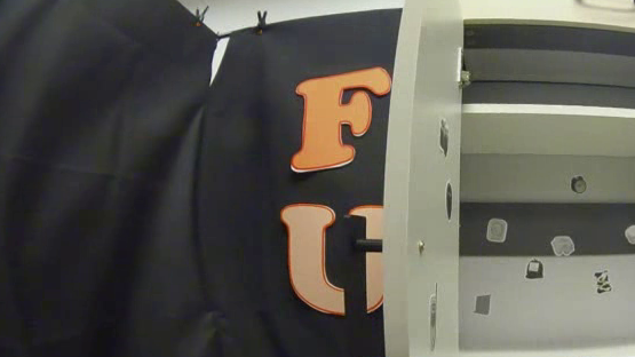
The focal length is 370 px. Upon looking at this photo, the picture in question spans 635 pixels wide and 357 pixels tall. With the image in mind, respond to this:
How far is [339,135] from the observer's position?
39.47 inches

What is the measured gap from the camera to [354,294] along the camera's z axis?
874mm

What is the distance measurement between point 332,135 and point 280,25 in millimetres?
574

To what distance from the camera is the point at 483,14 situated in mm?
517

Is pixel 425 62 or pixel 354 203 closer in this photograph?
pixel 425 62

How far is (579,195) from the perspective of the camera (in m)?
0.603

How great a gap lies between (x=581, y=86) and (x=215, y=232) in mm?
1059

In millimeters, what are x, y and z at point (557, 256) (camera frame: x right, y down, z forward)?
(477, 185, 606)

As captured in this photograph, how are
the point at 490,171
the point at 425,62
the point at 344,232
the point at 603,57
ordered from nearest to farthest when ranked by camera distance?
the point at 425,62 → the point at 603,57 → the point at 490,171 → the point at 344,232

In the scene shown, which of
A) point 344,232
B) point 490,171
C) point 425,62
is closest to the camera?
point 425,62

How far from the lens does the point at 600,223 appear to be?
0.575 m

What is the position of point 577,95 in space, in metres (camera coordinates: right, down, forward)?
(0.534, -0.221, 0.620)

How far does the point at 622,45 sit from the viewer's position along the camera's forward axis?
442mm

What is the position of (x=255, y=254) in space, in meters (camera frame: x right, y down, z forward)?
(-0.190, 0.236, 1.037)

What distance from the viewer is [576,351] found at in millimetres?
476

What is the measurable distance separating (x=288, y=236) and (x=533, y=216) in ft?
2.078

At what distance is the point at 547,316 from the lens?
1.947 ft

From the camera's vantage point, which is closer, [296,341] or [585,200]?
[585,200]

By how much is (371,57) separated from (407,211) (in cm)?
95.9

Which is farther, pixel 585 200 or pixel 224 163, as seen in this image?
pixel 224 163

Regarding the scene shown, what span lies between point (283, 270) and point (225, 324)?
0.269 metres

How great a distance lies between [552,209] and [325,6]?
1.173 meters

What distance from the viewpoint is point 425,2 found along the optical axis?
0.803ft
